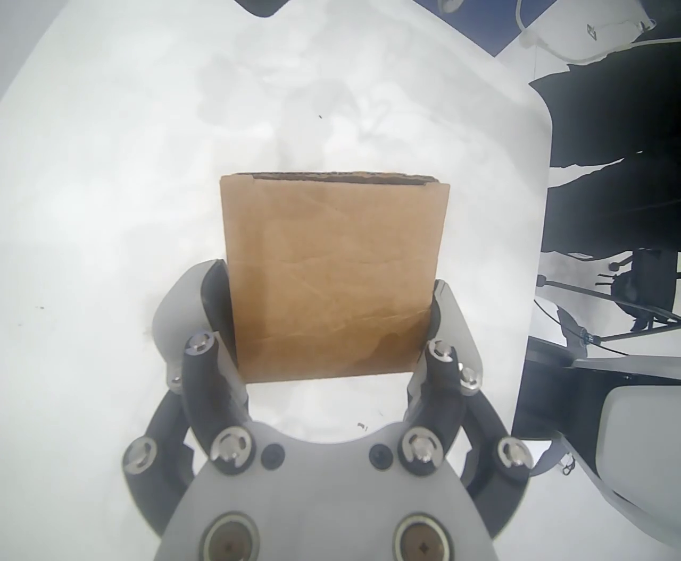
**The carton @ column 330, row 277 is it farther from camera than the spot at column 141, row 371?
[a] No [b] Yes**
[a] No

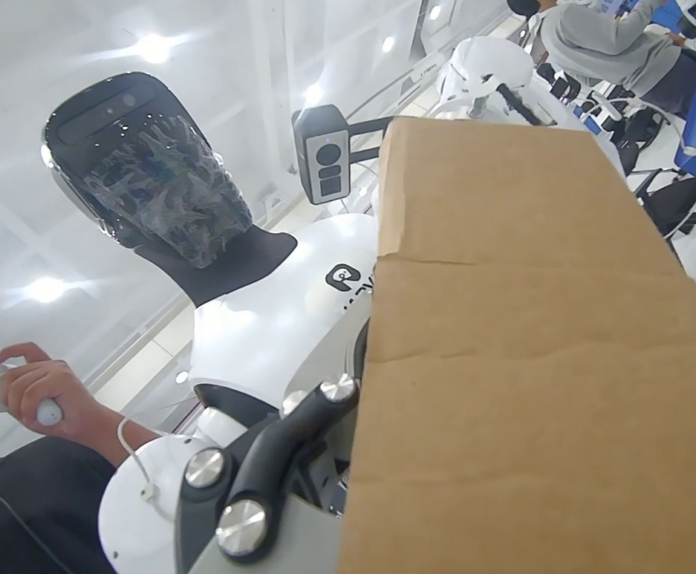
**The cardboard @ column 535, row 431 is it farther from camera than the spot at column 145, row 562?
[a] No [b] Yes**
[a] No

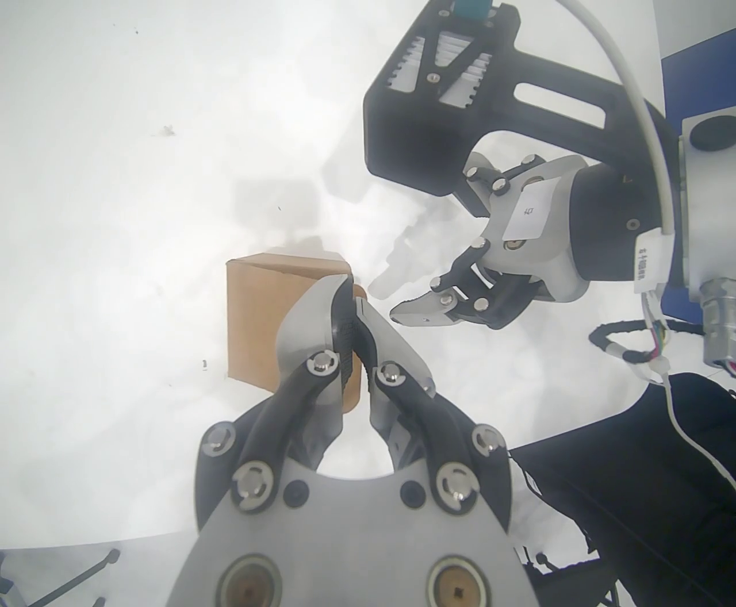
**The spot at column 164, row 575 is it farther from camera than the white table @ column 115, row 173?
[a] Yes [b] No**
[a] Yes

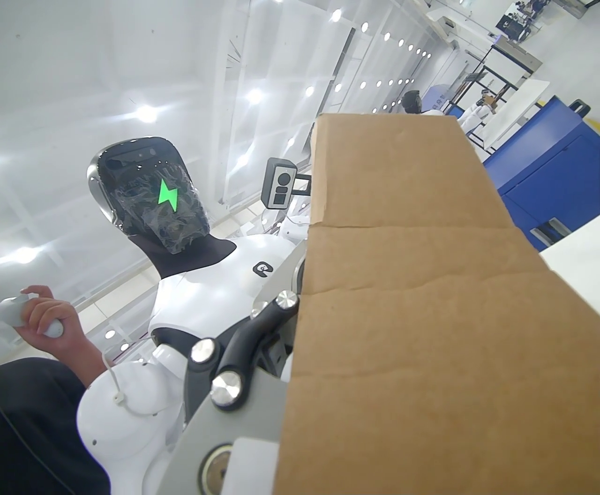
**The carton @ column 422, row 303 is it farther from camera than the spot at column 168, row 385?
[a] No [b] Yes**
[a] No

